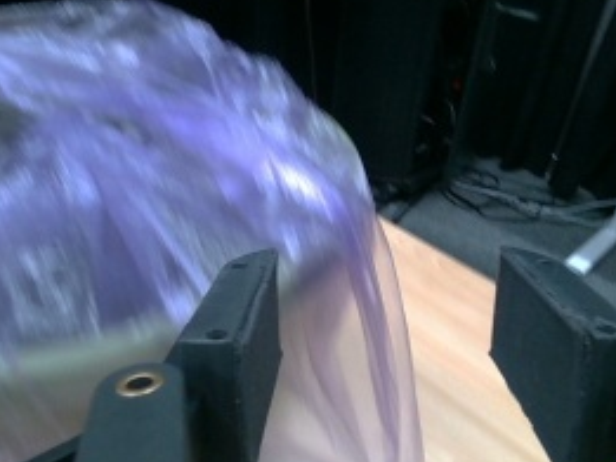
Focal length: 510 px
[request] Figure out the depth difference between the surface at 333,86 and the closer surface at 562,380
[reply] It's 161 centimeters deeper.
[request] Looking at this photo, what's the depth of the surface at 468,5?
[reply] 158 centimeters or so.
[request] I want to know how far the surface at 430,222 is from the camera.
[reply] Somewhere near 173 centimeters.
[request] How far away does the surface at 378,55 sit from the point where this was shot?
[reply] Approximately 156 centimeters.
[request] The surface at 562,380 is how far from the surface at 152,373?
[reply] It's about 6 centimeters.
[request] Depth comparison between the surface at 423,1 and the surface at 152,373: which is farther?
[reply] The surface at 423,1 is deeper.
